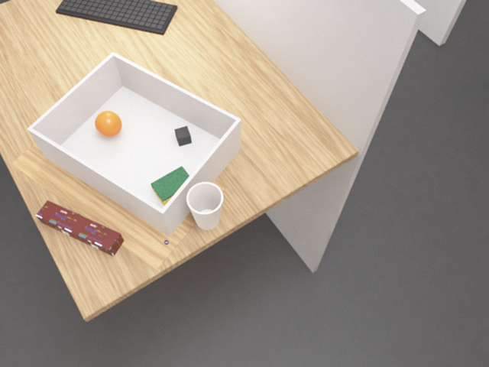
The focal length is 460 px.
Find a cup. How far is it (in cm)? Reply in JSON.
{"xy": [205, 202], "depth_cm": 109.0}
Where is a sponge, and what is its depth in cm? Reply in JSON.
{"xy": [170, 184], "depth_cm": 111.5}
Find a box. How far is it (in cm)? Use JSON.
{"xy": [80, 228], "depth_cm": 104.3}
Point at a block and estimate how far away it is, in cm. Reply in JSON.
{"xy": [182, 136], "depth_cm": 117.9}
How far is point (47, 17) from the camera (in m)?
1.454
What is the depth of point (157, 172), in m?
1.165
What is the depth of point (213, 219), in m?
1.038
